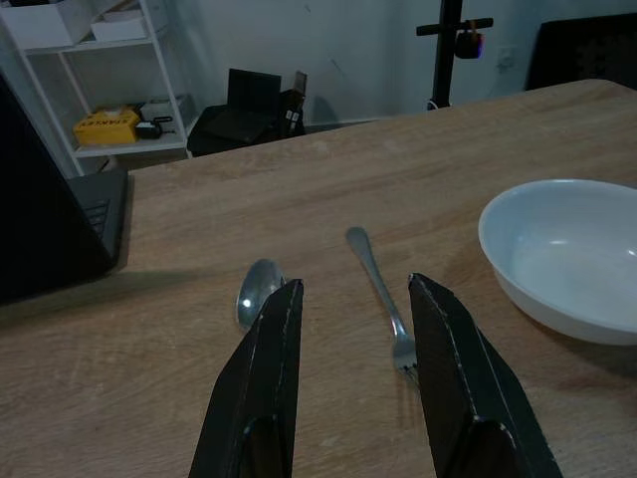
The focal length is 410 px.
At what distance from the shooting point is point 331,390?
25.3 cm

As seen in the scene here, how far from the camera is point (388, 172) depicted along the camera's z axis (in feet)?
1.46

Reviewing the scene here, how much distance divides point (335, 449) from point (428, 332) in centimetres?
16.8

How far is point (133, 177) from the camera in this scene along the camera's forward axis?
0.49 m

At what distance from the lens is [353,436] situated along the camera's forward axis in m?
0.23

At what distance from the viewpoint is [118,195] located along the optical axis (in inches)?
17.48

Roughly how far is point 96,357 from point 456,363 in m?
0.29

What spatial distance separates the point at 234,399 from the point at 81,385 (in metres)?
0.26

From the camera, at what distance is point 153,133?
1.60 metres

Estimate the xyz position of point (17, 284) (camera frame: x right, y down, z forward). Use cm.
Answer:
(-25.1, 3.9, 33.4)

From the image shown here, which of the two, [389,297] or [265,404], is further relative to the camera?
[389,297]

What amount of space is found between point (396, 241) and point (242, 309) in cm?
14.5

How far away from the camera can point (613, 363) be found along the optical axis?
9.80 inches

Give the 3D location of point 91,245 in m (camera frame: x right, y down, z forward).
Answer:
(-0.192, 0.007, 0.337)

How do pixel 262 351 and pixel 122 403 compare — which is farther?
pixel 122 403

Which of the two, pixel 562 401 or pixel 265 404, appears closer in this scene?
pixel 265 404

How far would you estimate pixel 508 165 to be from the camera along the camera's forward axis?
43.4cm
